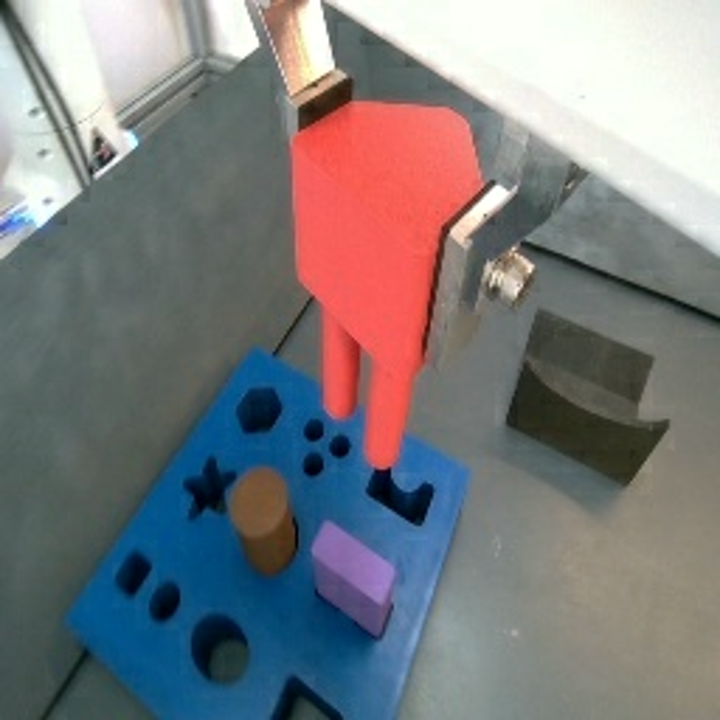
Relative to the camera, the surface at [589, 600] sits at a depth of 365 mm.
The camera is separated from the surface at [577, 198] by 563 mm.
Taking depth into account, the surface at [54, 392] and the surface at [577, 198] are 597 mm apart.
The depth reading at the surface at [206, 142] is 469 mm.
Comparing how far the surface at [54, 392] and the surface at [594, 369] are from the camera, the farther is the surface at [594, 369].
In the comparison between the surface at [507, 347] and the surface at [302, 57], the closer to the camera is the surface at [302, 57].
